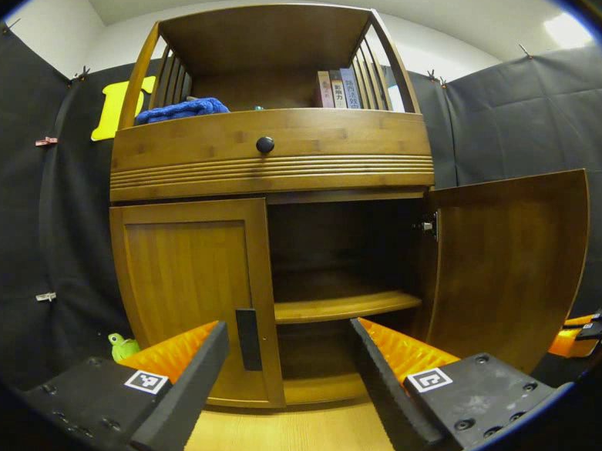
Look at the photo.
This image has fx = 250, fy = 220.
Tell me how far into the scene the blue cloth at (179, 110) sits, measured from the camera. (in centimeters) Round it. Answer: 38
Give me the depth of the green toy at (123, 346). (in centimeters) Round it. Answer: 46
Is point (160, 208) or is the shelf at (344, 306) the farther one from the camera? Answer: shelf at (344, 306)
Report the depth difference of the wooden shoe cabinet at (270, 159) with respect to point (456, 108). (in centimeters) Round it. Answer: -62
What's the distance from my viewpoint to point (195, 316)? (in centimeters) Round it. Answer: 37
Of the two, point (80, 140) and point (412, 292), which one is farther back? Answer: point (80, 140)
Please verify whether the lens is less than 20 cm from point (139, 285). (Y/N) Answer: N
